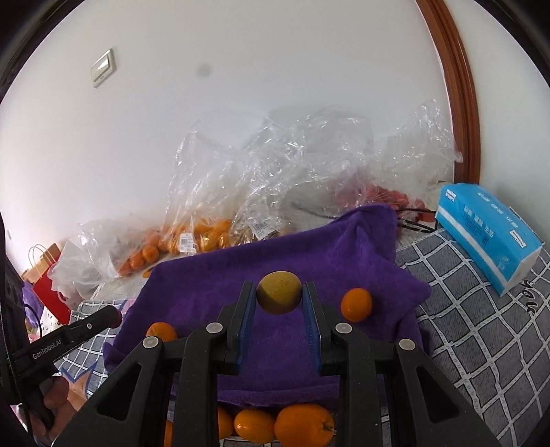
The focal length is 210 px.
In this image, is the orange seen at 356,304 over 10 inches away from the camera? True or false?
false
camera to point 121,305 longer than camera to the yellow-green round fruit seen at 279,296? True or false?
true
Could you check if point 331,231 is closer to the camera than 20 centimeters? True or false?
false
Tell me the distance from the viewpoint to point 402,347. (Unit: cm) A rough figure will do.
about 6 centimeters
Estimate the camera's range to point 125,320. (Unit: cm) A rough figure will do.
about 22 centimeters
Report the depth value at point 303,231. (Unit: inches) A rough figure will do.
about 11 inches
